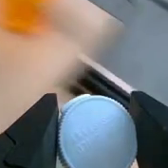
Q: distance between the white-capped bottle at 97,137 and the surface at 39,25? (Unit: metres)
0.164 m.
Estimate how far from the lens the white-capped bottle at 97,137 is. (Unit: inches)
3.8 in.
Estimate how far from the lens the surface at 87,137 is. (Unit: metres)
0.096 m.
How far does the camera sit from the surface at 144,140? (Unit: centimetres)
8.9 cm.
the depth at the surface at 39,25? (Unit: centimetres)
24.2 cm.
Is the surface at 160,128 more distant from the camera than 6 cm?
Yes.
